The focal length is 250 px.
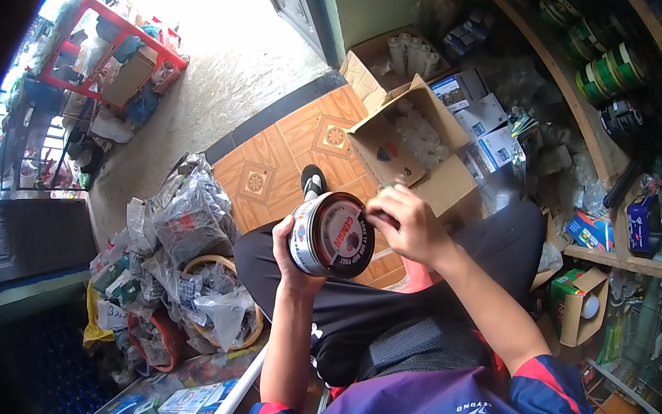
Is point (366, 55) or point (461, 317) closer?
point (461, 317)

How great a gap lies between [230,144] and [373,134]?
698mm

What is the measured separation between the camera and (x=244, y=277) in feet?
1.545

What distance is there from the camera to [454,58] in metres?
0.674

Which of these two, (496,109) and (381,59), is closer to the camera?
(496,109)

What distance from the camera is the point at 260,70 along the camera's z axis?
3.618 ft

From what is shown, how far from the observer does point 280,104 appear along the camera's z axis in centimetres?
102.8

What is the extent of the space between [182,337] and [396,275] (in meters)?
1.210

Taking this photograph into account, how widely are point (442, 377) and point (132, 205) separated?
117.7 cm

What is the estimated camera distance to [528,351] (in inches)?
8.52

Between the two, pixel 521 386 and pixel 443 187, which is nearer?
pixel 521 386

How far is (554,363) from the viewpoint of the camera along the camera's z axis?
167 millimetres

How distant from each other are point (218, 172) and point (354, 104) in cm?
68.9

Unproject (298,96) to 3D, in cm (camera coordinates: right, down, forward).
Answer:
(-15.1, -49.3, 101.2)

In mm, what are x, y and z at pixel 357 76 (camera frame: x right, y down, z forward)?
(84, -471, 791)

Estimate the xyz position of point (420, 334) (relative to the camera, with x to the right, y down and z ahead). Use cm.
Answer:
(14.3, 20.9, 34.4)

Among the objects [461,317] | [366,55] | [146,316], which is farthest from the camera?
[146,316]

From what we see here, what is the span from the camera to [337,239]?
30.4 centimetres

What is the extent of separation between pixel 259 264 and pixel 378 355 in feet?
0.912

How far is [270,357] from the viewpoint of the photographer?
1.052ft

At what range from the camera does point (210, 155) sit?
3.532 ft

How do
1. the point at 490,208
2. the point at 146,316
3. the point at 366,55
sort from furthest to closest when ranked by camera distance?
the point at 146,316
the point at 366,55
the point at 490,208

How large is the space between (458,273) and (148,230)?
1118 millimetres
